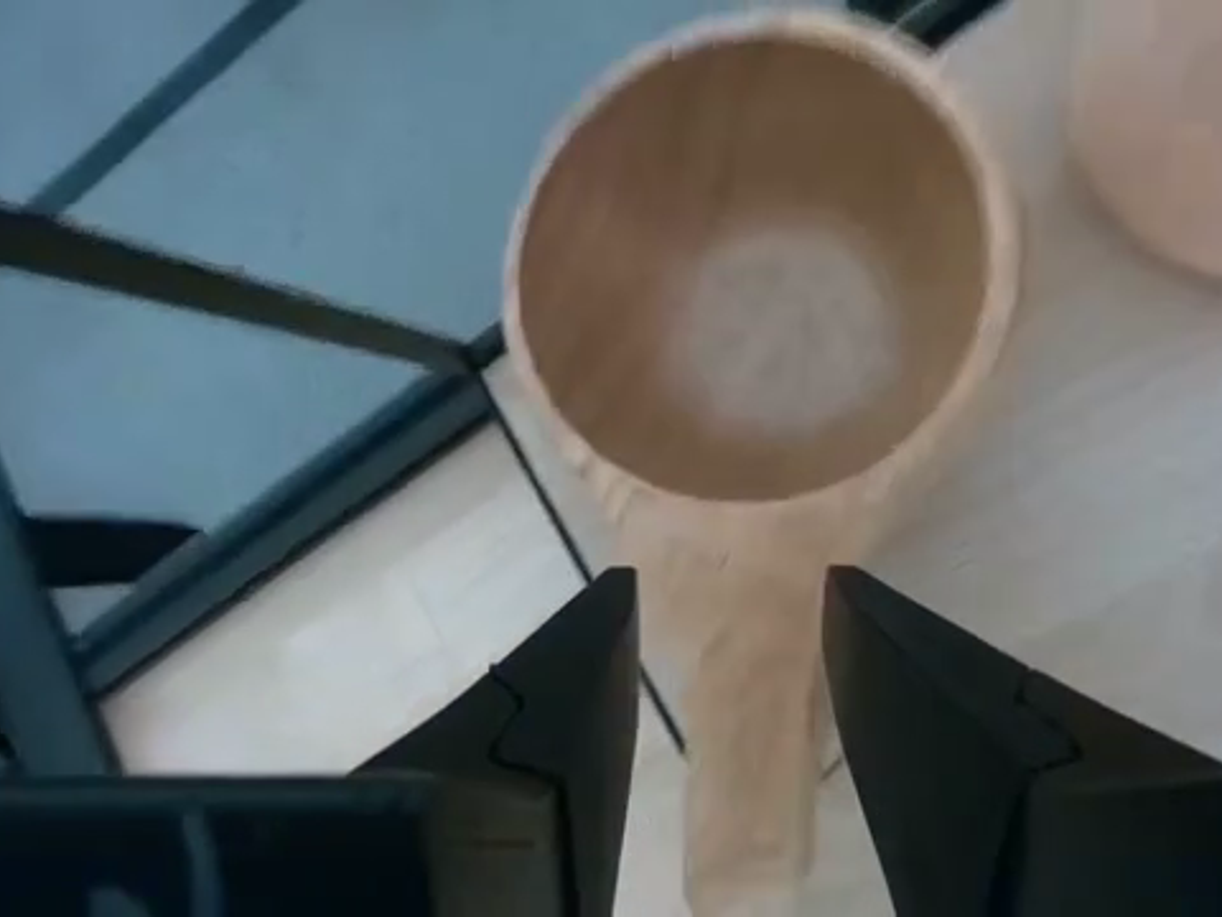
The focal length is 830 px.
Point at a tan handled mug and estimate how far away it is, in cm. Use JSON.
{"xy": [762, 268], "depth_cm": 18.0}
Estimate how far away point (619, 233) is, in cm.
16.4
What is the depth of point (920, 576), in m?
0.180
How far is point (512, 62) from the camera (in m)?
1.079
